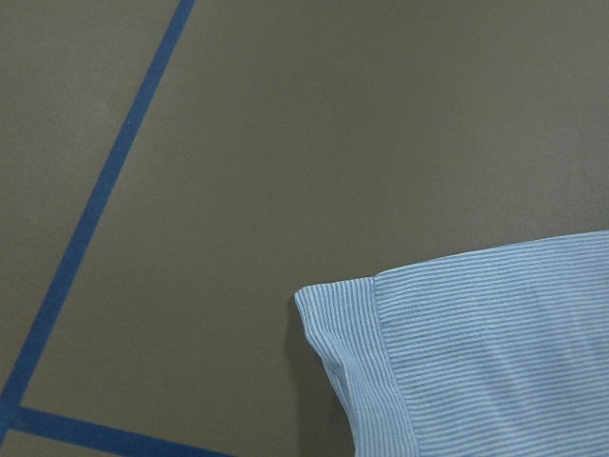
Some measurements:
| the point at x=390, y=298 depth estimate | 235 mm |
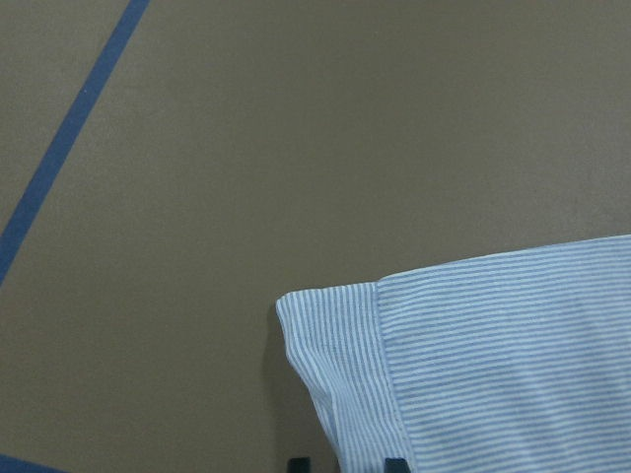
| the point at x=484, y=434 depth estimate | 177 mm |
